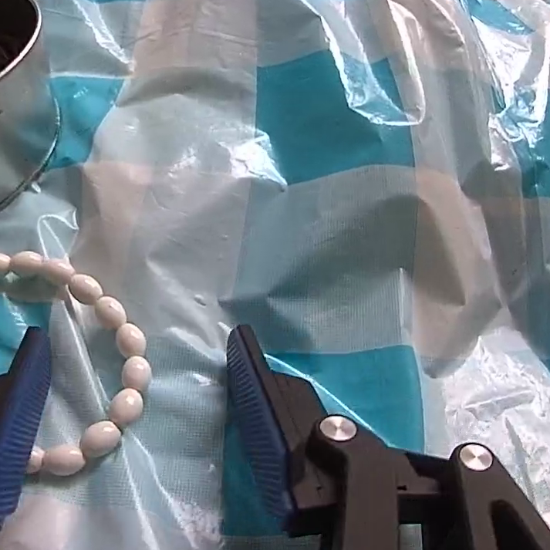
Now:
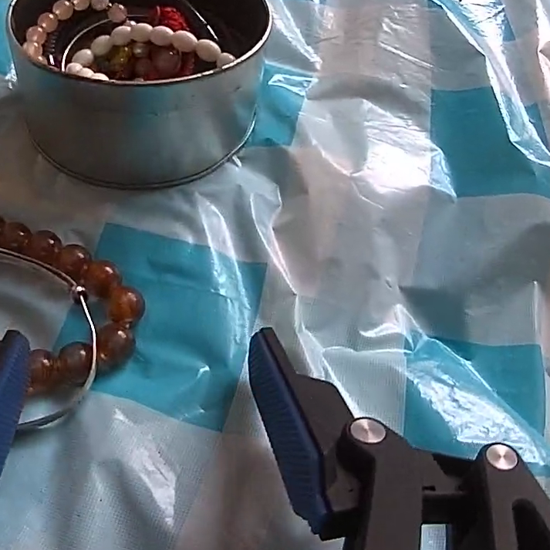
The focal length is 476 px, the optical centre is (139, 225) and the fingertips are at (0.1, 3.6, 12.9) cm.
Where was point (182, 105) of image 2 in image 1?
out of view
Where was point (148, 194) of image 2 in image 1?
out of view
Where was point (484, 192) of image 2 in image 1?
[320, 173]
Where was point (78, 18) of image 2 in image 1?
out of view
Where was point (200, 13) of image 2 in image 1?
out of view
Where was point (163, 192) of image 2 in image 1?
out of view
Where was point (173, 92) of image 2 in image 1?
out of view
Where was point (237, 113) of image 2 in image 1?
[22, 136]
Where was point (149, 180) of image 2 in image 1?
out of view
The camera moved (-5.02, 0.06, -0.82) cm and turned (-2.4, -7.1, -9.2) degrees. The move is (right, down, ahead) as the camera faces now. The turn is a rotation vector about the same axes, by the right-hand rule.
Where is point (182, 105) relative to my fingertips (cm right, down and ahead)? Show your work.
In image 1: out of view, so can't triangulate
Depth by eye ≈ 13.9 cm
Right of the camera = (x − centre x) × depth ÷ focal length = (182 − 139) × 13.9 ÷ 476 = 1.3 cm
Down from the camera = (y − centre y) × depth ÷ focal length = (105 − 225) × 13.9 ÷ 476 = -3.5 cm
Offset = (right, down, depth) − fingertips = (1.3, -3.5, 13.9) − (0.1, 3.6, 12.9) = (1.2, -7.1, 1.0) cm
Between the fingers? no
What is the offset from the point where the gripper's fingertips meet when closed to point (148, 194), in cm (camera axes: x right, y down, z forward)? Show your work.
In image 1: out of view, so can't triangulate
Depth by eye ≈ 16.4 cm
Right of the camera = (x − centre x) × depth ÷ focal length = (148 − 139) × 16.4 ÷ 476 = 0.3 cm
Down from the camera = (y − centre y) × depth ÷ focal length = (194 − 225) × 16.4 ÷ 476 = -1.1 cm
Offset = (right, down, depth) − fingertips = (0.3, -1.1, 16.4) − (0.1, 3.6, 12.9) = (0.2, -4.7, 3.5) cm
Between the fingers? no
